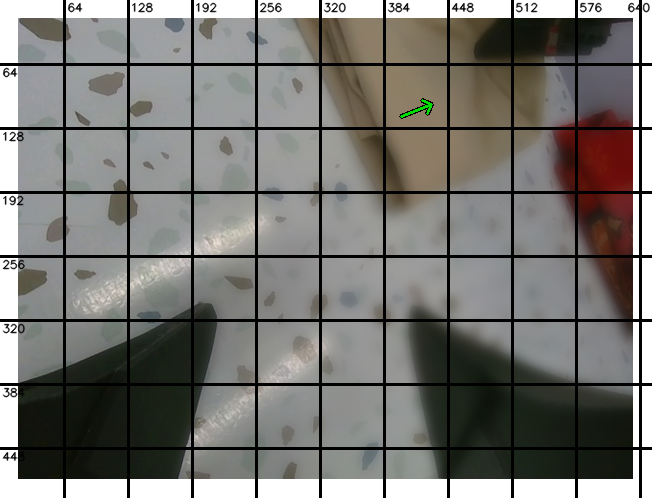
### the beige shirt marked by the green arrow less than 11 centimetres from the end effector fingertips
no

